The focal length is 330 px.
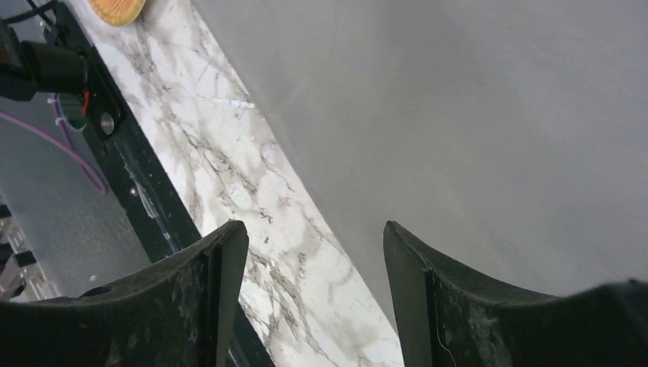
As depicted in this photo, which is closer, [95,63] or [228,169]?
[228,169]

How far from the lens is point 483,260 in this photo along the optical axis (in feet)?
0.843

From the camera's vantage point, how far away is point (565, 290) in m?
0.235

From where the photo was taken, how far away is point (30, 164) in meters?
0.621

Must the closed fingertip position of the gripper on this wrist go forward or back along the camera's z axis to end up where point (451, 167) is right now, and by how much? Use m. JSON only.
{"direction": "forward", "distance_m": 0.106}

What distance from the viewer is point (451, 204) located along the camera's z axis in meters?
0.260

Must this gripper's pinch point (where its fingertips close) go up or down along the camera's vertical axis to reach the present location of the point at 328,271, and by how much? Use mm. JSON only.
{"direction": "down", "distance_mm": 68}

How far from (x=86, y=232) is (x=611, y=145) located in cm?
69.7

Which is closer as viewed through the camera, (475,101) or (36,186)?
(475,101)

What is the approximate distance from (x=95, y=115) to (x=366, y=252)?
0.438 m

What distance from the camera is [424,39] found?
0.242 metres

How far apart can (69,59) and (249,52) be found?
307 millimetres

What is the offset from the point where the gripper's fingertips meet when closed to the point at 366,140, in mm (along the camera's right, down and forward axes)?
(39, -57, 130)

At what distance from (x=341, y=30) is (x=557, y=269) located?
0.800 feet

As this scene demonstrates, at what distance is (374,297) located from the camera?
0.311 m

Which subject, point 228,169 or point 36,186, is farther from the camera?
point 36,186

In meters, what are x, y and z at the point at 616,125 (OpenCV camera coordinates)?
(0.178, -0.036, 0.201)

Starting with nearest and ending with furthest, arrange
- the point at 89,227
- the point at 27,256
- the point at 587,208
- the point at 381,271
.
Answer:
the point at 587,208 < the point at 381,271 < the point at 89,227 < the point at 27,256

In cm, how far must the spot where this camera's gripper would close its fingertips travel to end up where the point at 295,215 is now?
19.3

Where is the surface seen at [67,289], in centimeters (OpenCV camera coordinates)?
(-51.0, 20.5, 64.5)

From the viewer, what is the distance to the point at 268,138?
0.338 meters

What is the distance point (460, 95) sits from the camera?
0.790 ft

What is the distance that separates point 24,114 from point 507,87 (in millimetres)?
766

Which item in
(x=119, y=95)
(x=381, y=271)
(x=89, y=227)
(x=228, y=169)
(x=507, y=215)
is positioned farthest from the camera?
(x=89, y=227)

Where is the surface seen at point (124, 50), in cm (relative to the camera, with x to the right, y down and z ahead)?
(-26.0, -17.3, 42.3)

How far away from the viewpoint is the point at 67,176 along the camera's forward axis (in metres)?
0.558

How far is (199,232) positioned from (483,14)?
14.81 inches
